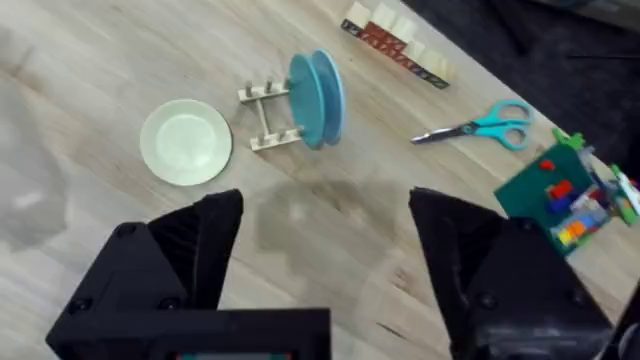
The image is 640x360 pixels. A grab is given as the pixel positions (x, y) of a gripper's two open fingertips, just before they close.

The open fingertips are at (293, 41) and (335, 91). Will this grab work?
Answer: No

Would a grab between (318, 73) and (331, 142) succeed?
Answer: No

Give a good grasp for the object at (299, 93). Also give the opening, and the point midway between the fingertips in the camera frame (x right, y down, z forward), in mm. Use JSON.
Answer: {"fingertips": [[284, 76], [343, 57]], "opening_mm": 78, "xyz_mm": [-12, -130, 440]}

